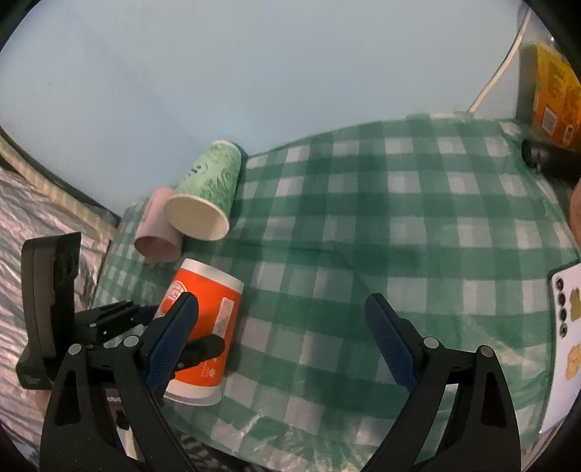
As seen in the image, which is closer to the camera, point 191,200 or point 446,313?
point 446,313

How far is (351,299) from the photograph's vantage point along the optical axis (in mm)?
178

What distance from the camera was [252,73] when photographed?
21.8cm

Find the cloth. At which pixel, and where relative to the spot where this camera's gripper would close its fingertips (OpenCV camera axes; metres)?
[399,218], offset (0.110, -0.053, 0.061)

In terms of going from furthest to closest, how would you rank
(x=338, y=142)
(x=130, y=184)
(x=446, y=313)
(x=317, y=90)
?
1. (x=130, y=184)
2. (x=338, y=142)
3. (x=317, y=90)
4. (x=446, y=313)

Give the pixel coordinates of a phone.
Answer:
(567, 327)

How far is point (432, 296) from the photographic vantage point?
146 millimetres

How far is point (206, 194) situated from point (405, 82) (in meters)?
0.27

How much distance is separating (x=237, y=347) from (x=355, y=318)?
119mm

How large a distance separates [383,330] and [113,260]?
568 millimetres

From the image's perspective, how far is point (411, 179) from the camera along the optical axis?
0.663 feet

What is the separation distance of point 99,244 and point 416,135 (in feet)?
2.80

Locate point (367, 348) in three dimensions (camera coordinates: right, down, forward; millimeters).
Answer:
(67, 89, 153)

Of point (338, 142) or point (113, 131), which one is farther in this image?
point (113, 131)

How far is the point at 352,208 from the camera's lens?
22.0 cm

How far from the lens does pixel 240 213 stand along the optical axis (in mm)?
291

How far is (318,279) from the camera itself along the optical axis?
201mm

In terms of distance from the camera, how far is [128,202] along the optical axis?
52.1 cm

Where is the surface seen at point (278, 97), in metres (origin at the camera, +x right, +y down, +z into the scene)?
(-0.004, -0.177, 0.248)
